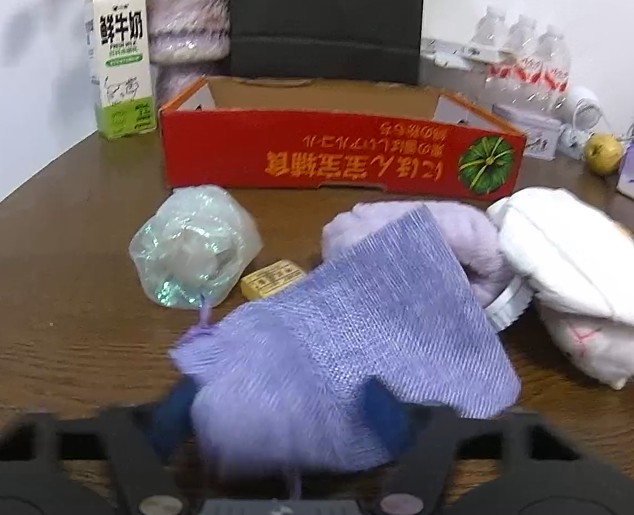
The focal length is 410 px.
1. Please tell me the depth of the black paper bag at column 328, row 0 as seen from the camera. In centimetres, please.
Roughly 46.5 centimetres.
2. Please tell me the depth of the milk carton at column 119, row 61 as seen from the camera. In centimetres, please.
Roughly 44.4 centimetres.
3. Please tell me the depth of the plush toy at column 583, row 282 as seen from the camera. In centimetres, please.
Roughly 15.5 centimetres.
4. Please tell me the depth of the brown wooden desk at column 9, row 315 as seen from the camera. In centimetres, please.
Roughly 18.8 centimetres.
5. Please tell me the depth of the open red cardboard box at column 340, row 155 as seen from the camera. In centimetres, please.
Roughly 33.5 centimetres.
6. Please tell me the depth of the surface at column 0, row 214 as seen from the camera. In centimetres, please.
Roughly 29.8 centimetres.
